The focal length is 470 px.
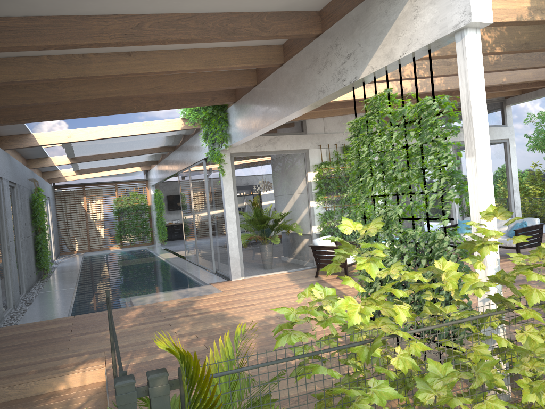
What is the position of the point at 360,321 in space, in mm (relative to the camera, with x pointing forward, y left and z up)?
(2263, -420, -563)

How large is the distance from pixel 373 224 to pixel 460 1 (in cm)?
197

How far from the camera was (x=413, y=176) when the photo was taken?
408 cm

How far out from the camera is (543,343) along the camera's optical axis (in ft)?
7.94

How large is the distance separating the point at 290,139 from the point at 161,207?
11.3 metres

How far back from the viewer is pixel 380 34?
4.26 metres

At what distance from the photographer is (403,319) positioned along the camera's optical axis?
8.11ft

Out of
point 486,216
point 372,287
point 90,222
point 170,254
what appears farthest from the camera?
point 90,222

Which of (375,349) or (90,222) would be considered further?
(90,222)

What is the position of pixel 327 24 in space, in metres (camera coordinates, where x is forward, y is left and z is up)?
(5.19, -0.60, 1.97)

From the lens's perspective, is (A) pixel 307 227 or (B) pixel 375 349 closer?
(B) pixel 375 349

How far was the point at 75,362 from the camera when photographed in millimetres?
5244

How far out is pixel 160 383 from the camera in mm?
2003

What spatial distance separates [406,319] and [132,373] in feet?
10.7

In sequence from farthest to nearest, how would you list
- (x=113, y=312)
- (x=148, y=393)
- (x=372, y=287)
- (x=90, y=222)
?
1. (x=90, y=222)
2. (x=113, y=312)
3. (x=372, y=287)
4. (x=148, y=393)

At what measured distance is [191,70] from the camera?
5959mm

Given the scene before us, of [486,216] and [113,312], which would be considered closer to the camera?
[486,216]

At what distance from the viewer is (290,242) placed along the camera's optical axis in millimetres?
10343

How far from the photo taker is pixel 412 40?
12.7 ft

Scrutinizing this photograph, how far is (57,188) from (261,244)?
14.5 meters

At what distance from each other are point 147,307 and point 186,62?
4136 mm

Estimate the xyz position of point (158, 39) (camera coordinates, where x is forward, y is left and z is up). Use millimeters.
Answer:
(4664, 1123, 1628)

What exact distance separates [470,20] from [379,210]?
1906 millimetres
